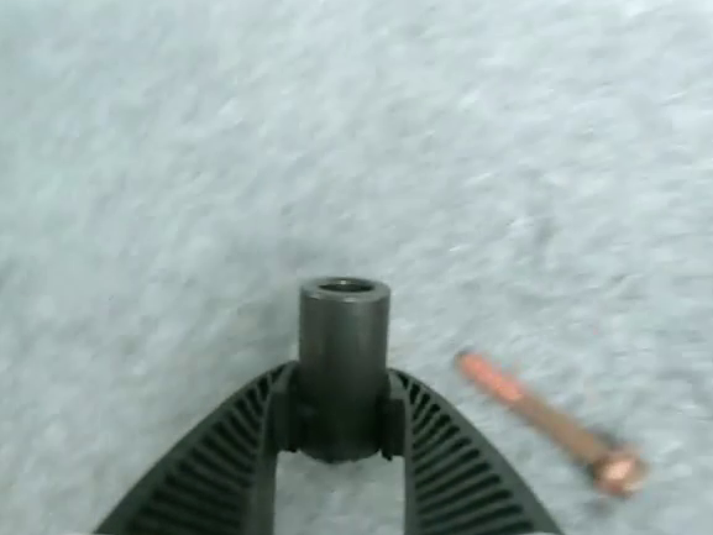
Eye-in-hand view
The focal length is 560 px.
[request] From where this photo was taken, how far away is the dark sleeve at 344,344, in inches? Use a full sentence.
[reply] Seen from the camera, the dark sleeve at 344,344 lies at a depth of 4.7 inches.
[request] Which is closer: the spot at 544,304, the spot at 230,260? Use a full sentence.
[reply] Of the spot at 544,304 and the spot at 230,260, the camera is closer to the spot at 544,304.
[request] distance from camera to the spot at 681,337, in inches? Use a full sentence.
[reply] Looking through the camera, the spot at 681,337 is about 8.1 inches away.
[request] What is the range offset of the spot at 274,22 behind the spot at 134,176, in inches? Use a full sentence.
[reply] The spot at 274,22 is farther from the camera than the spot at 134,176 by 2.1 inches.
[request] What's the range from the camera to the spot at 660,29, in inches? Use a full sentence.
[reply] From where the picture was taken, the spot at 660,29 is about 11.7 inches away.
